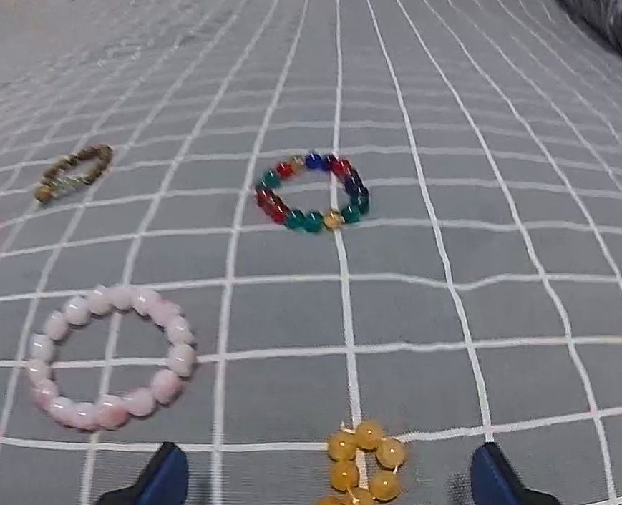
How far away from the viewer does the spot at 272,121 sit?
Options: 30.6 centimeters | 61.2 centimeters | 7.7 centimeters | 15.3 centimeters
30.6 centimeters
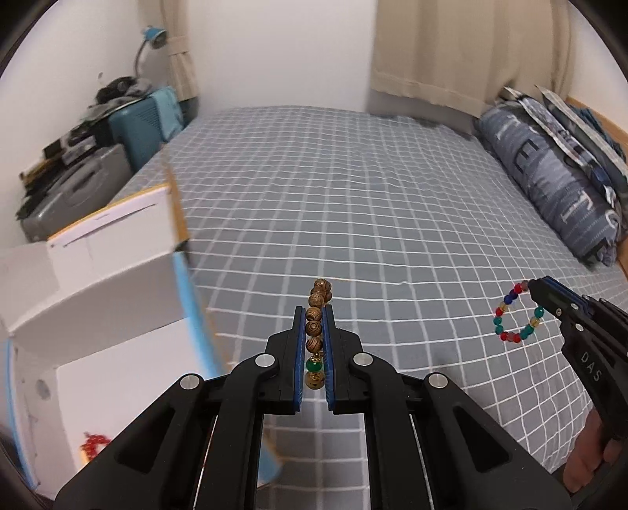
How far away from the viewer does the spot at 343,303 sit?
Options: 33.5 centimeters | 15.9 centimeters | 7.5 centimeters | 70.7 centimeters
33.5 centimeters
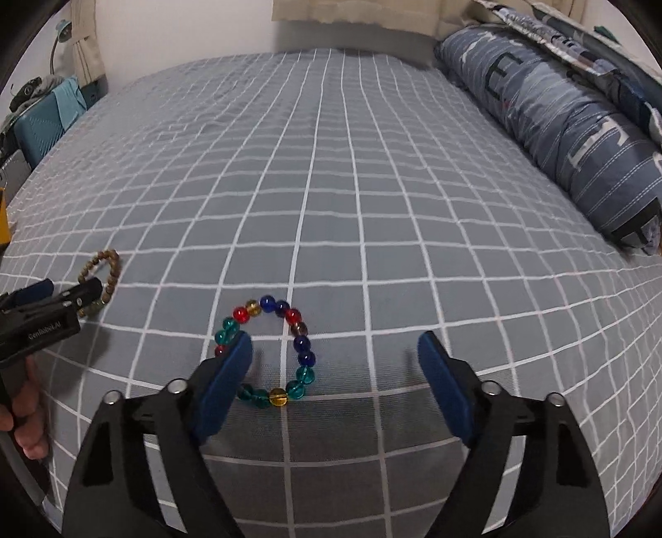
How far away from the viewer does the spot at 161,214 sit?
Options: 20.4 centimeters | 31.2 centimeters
20.4 centimeters
